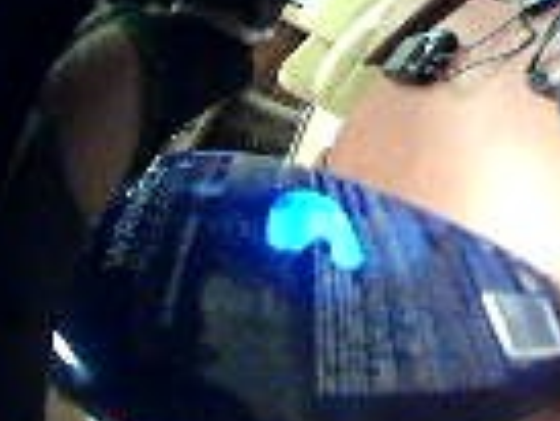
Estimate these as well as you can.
Operator: Next: the spot at pixel x=488, y=87 or the spot at pixel x=275, y=112, which is closer to the camera?
Robot: That would be the spot at pixel x=488, y=87.
Operator: Compare the depth of the spot at pixel x=251, y=104 and the spot at pixel x=500, y=214; which is closer to the camera?
Robot: Pretty sure it's the spot at pixel x=500, y=214.
Operator: The spot at pixel x=243, y=141 vs the spot at pixel x=398, y=194, which is nearer the lens?
Robot: I'd say the spot at pixel x=398, y=194.
Operator: Roughly how far is the spot at pixel x=251, y=104 from the spot at pixel x=488, y=87 in the actual scene? In inches, please. A rough figure will do.
Robot: Straight line: 154 in.
Operator: What is the distance between the camera and the spot at pixel x=500, y=198? In inches, please. A rough figure will do.
Robot: 7 in from the camera.
